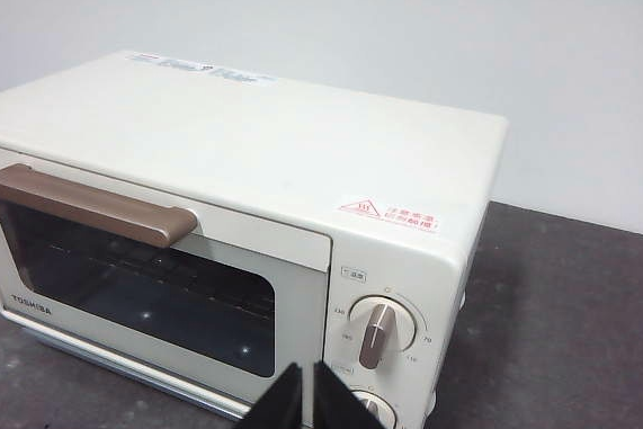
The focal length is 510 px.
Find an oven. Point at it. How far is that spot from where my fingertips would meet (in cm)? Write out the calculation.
Where the fingertips would meet: at (309, 378), depth ≈ 12.3 cm
Oven: at (230, 203), depth ≈ 27.0 cm
Forward = object depth - fingertip depth = 27.0 - 12.3 = 14.7 cm
Right of the fingertips ≈ -4.1 cm
Down from the fingertips ≈ -5.8 cm
Total distance = √(forward² + right² + down²) = √(14.7² + (-4.1)² + (-5.8)²) = 16.3 cm
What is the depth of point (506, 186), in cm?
67.9
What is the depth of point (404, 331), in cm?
26.3
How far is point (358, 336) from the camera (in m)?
0.280
